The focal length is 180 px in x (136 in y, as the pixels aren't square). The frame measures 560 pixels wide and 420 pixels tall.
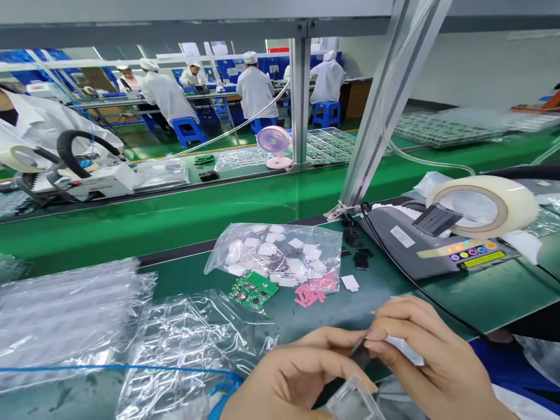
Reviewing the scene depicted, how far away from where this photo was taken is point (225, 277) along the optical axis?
393 millimetres

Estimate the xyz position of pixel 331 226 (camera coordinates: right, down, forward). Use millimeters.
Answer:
(139, 57, 488)

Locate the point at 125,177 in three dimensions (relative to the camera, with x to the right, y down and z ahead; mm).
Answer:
(-540, -151, 675)

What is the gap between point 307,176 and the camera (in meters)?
0.803

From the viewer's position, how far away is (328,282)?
36.3 centimetres

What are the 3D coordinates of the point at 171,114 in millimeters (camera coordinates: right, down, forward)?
(-1548, -1823, 2729)

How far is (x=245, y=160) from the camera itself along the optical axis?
2.769ft

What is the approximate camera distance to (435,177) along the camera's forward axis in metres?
0.387

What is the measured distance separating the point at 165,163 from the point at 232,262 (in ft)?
2.214

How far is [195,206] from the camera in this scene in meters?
0.917

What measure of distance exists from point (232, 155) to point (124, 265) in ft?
2.399

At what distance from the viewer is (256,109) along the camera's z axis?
2816 mm

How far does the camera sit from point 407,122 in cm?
103.7

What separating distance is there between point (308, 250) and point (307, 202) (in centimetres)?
54.7

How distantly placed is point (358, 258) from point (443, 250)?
0.542 ft

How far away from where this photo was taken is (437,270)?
29.1 centimetres
